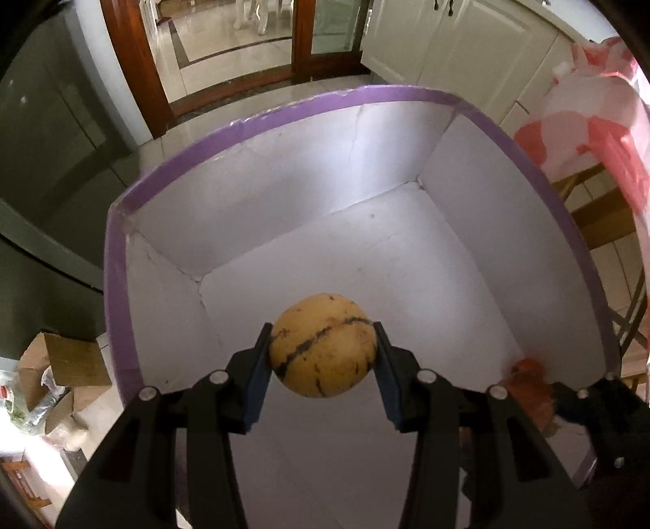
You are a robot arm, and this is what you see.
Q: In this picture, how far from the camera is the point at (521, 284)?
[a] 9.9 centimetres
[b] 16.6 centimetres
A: [b] 16.6 centimetres
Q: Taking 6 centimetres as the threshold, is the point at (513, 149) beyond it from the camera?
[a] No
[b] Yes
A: [b] Yes
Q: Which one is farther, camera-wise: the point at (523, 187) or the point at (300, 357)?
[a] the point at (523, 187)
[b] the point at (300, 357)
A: [a] the point at (523, 187)
